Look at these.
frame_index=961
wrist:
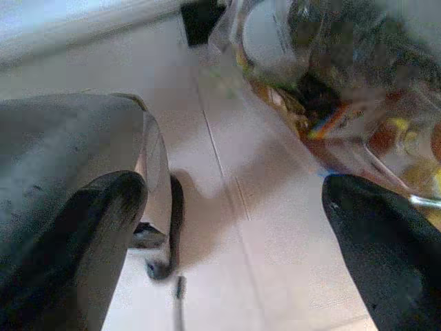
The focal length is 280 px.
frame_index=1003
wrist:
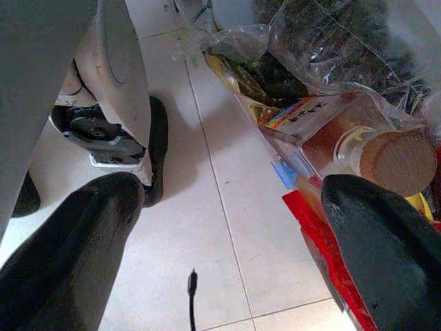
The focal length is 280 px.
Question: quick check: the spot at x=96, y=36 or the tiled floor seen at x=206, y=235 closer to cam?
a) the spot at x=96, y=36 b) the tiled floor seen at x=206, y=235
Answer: a

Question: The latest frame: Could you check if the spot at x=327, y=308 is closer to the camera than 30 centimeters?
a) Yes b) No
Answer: b

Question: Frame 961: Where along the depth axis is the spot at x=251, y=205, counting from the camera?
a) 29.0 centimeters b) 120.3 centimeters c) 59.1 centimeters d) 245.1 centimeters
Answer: c

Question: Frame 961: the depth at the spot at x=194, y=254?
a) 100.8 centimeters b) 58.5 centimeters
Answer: b

